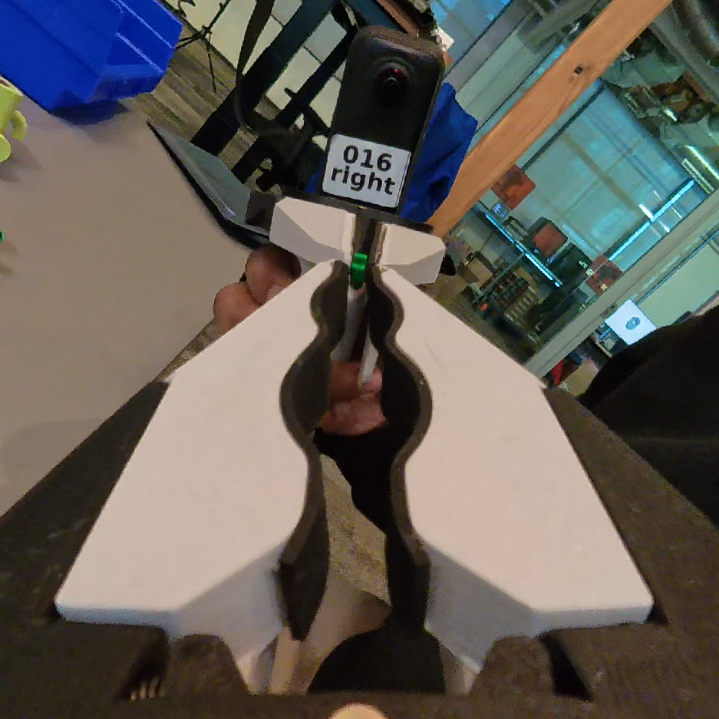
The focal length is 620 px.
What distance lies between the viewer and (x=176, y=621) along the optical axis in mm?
65

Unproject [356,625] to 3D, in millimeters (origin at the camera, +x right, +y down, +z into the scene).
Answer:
(-2, 145, 349)

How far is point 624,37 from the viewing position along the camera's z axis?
259.7 cm

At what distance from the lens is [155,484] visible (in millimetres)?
79

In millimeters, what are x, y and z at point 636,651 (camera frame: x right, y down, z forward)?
(27, 29, 62)

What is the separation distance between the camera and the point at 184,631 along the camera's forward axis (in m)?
0.065

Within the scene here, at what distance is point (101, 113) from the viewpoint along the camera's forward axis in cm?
57.0

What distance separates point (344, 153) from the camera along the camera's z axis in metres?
0.298

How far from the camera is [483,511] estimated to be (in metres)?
0.076

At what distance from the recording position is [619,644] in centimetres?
6.3

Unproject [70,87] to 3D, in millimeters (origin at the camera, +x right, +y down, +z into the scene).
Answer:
(-225, -212, 470)

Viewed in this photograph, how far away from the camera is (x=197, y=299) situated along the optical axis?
0.437m
